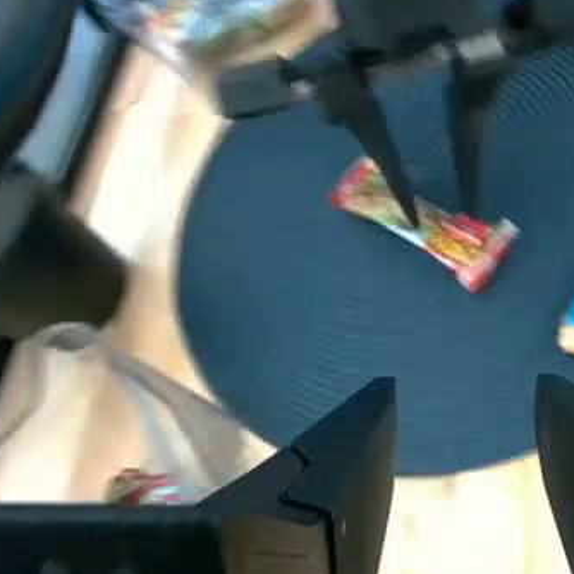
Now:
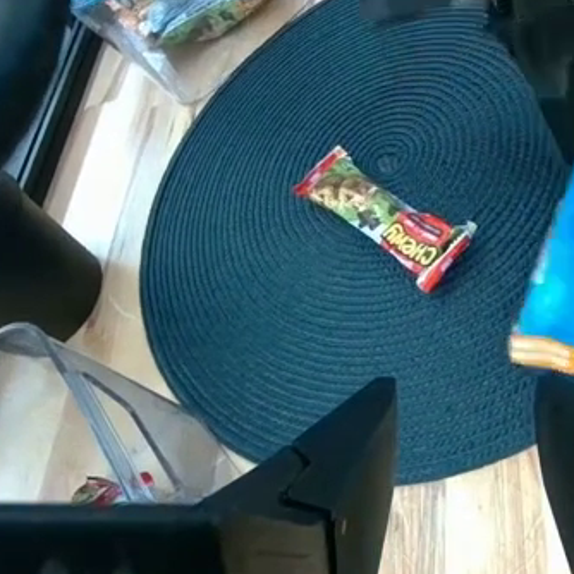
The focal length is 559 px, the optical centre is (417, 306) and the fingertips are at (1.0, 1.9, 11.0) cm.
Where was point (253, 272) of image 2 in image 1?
[287, 275]
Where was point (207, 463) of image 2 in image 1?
[233, 459]
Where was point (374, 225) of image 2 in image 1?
[413, 230]
